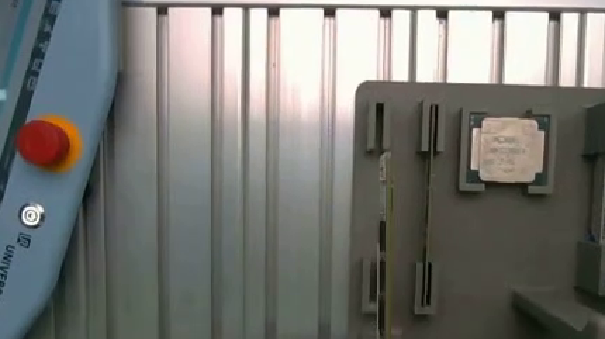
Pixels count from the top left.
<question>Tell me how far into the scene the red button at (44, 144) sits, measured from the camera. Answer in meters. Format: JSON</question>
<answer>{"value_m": 0.343}</answer>
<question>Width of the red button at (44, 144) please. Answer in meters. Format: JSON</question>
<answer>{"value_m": 0.031}</answer>
